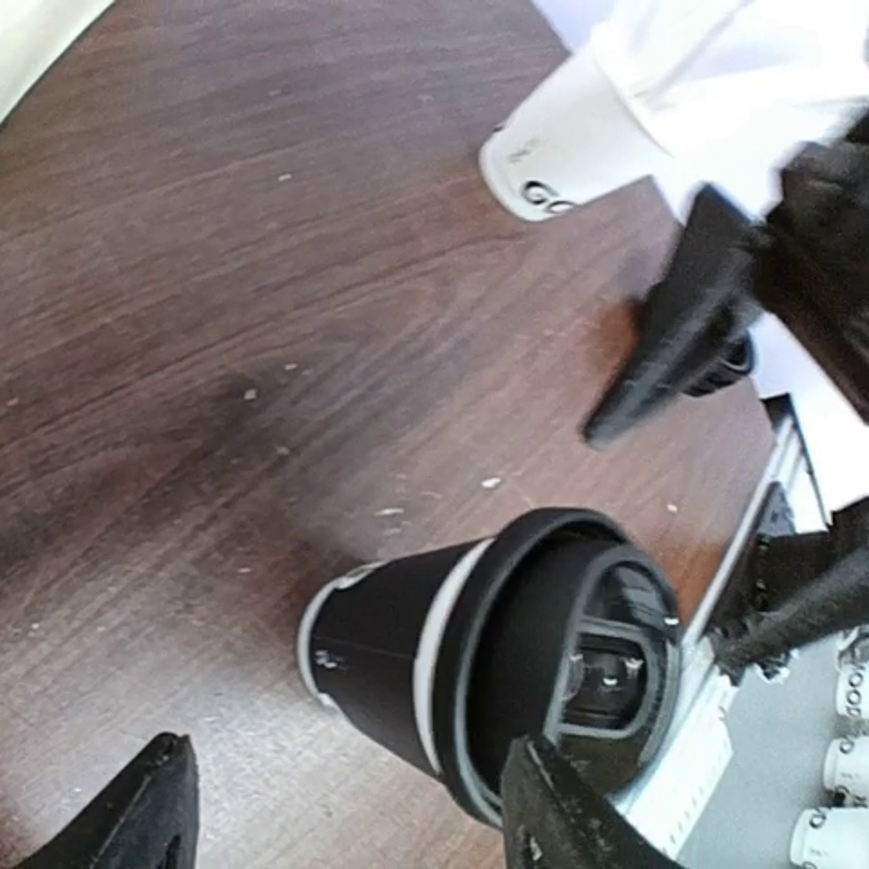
pointing line of jaws within 0.7 inches of the black cup at [536, 629]
(Y/N)
=> N
